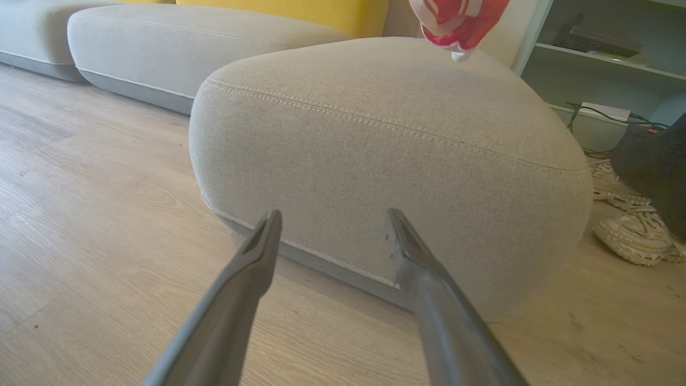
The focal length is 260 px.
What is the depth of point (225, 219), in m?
0.477
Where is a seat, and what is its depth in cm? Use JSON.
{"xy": [374, 134], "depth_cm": 29.8}
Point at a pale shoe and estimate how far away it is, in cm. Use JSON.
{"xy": [627, 241], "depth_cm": 64.2}
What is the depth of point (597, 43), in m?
1.151
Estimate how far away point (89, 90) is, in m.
1.173
